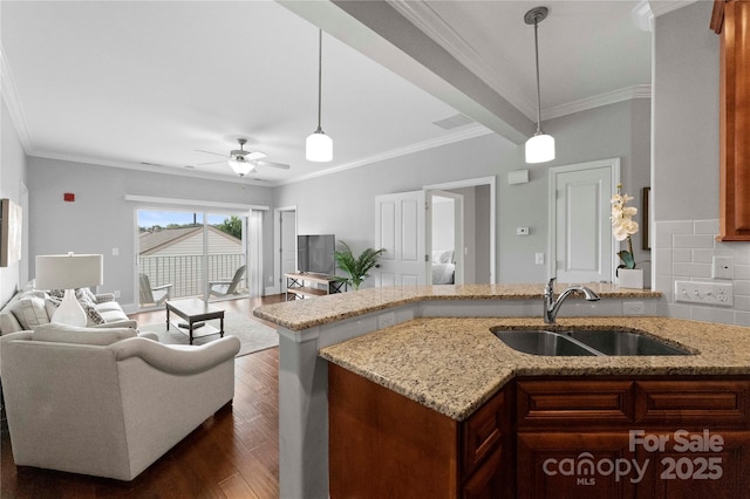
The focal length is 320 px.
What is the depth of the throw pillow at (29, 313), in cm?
235.0
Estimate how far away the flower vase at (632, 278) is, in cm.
193.1
